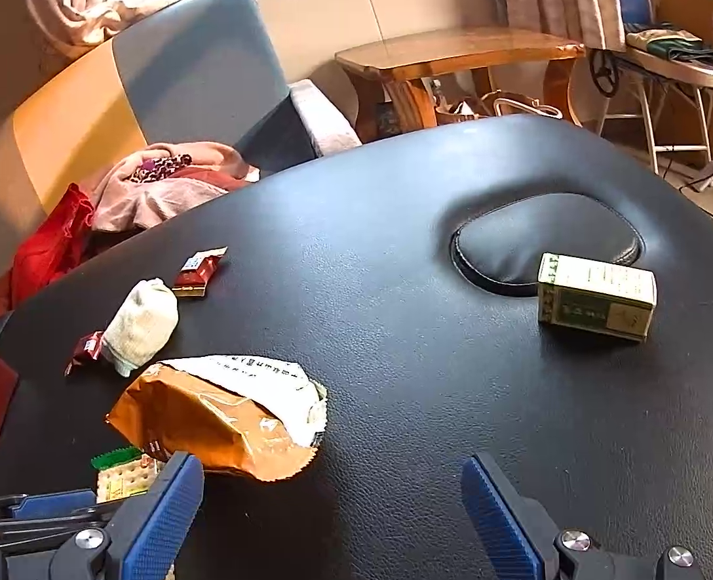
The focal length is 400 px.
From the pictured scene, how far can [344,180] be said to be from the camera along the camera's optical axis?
0.43m

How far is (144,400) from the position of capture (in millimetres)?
177

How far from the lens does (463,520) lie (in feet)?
0.51

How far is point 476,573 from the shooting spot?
0.14 m

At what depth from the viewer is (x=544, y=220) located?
0.993ft

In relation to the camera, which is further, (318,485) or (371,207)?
(371,207)

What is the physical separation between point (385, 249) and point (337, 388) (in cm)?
13.0

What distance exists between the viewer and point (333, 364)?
0.24 metres

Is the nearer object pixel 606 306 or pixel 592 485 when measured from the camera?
pixel 592 485

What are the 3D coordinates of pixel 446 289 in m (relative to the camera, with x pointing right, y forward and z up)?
(0.061, 0.271, 0.001)

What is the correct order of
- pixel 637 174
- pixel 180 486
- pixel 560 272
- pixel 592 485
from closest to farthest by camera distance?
pixel 180 486
pixel 592 485
pixel 560 272
pixel 637 174

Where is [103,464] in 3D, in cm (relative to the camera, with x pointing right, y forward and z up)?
(-16.0, 20.0, -10.6)

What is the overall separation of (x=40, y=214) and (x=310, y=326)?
1.08 meters

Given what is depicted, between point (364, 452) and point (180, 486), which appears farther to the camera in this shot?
point (364, 452)

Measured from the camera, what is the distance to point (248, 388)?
17.6 cm

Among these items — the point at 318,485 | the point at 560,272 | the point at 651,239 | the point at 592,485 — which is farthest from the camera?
the point at 651,239

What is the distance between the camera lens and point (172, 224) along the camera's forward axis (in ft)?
1.56

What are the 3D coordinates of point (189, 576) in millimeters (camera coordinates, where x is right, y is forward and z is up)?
(-86, 156, -145)

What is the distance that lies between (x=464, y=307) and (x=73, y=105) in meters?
1.09

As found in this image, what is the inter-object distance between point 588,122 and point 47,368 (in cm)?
186.7

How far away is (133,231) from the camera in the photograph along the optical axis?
0.60 meters

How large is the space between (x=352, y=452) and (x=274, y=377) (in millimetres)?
57

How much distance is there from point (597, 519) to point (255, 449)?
15.6 cm
